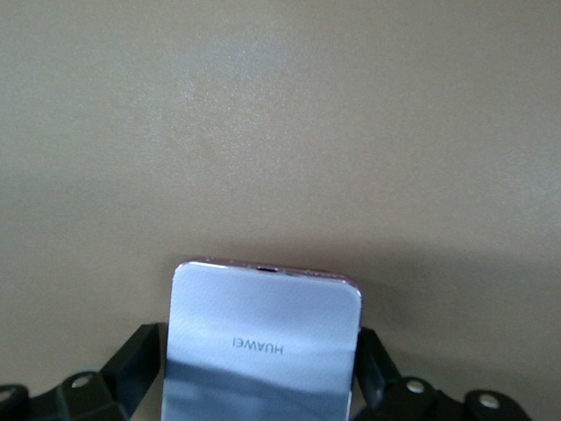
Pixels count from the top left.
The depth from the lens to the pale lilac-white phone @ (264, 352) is 4.9 inches.
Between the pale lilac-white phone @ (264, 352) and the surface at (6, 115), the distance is 6.0 inches.
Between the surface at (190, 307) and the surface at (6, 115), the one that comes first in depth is the surface at (190, 307).
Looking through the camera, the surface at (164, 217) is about 5.8 inches away.
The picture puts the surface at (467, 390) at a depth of 5.6 inches.
